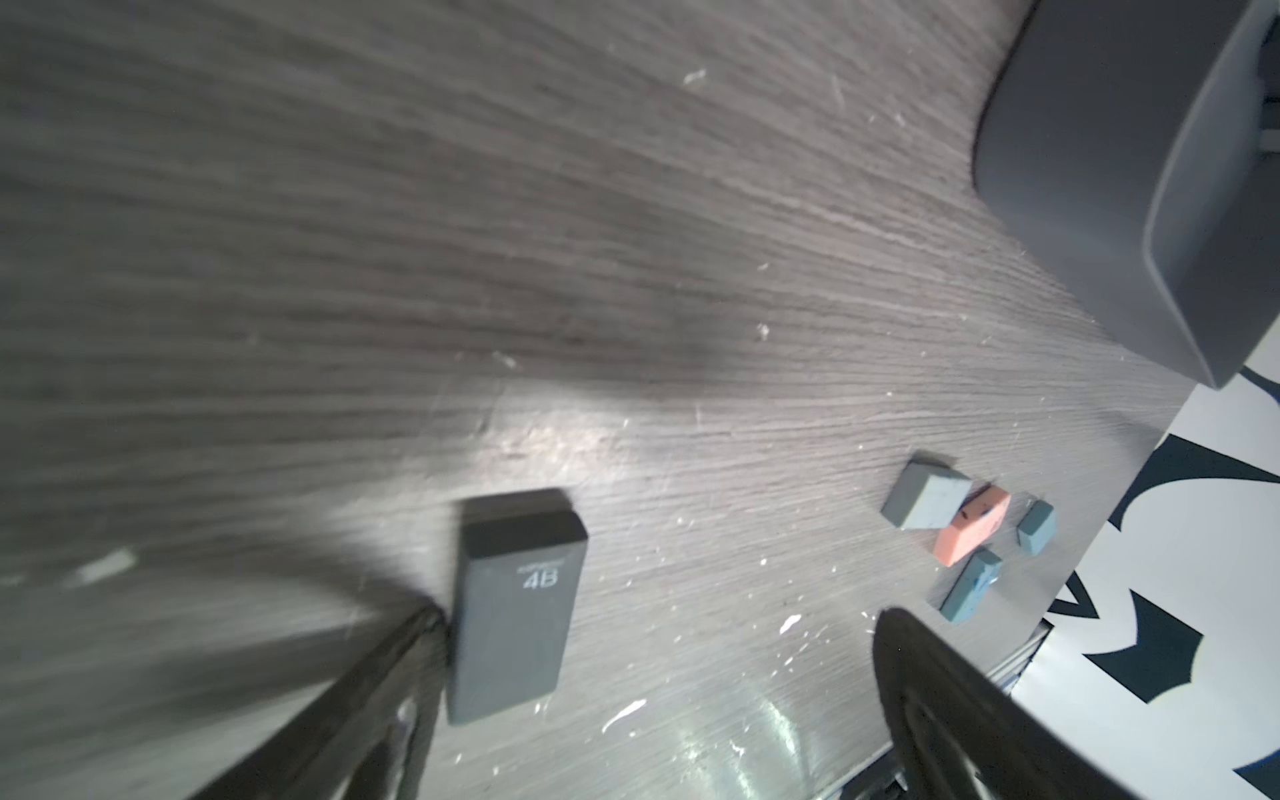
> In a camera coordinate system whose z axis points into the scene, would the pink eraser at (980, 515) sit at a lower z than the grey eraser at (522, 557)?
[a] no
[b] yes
a
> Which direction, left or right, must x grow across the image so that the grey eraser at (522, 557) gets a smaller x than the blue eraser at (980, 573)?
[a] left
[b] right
b
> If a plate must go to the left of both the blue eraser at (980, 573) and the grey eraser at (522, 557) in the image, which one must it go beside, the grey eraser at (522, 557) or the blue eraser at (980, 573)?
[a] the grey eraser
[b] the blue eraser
a
